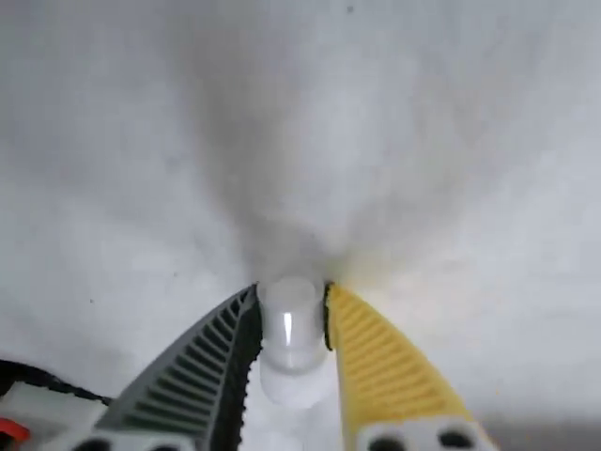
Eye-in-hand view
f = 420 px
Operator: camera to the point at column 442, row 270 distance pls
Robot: about 10.5 centimetres
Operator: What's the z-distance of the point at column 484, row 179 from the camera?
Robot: about 8.6 centimetres
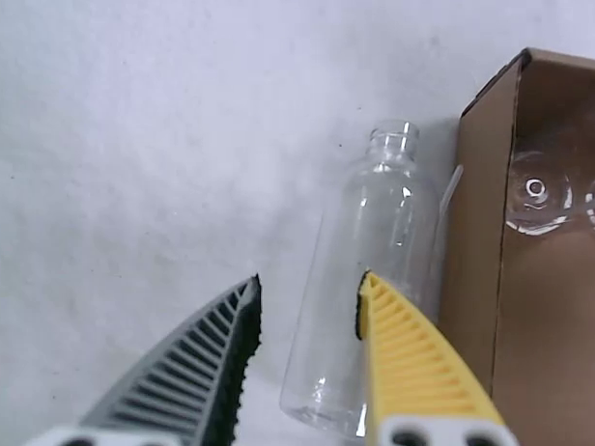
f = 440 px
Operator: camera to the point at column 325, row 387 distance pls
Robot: about 17.1 centimetres
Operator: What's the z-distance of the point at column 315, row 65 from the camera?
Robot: about 20.3 centimetres
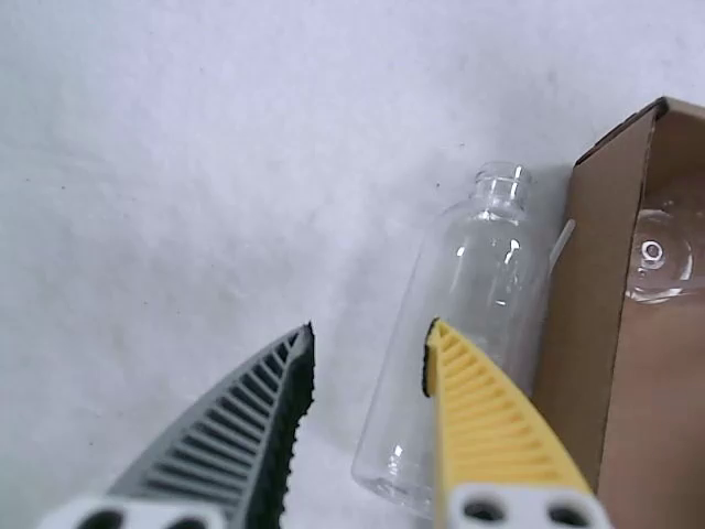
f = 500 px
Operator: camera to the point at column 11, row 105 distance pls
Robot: about 18.3 centimetres
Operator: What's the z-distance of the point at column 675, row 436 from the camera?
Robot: about 18.3 centimetres
